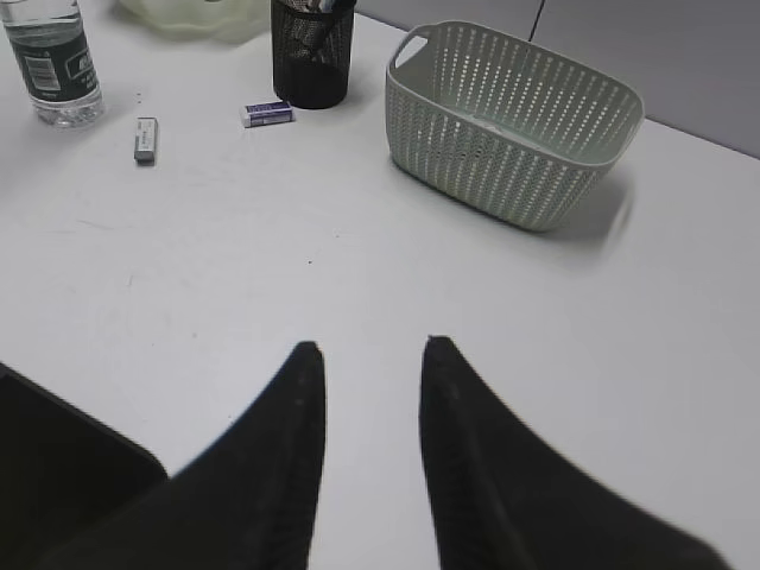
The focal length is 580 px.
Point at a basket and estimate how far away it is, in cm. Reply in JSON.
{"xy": [513, 122], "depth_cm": 58.9}
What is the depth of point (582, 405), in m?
0.400
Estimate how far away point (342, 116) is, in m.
0.581
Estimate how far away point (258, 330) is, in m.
0.410
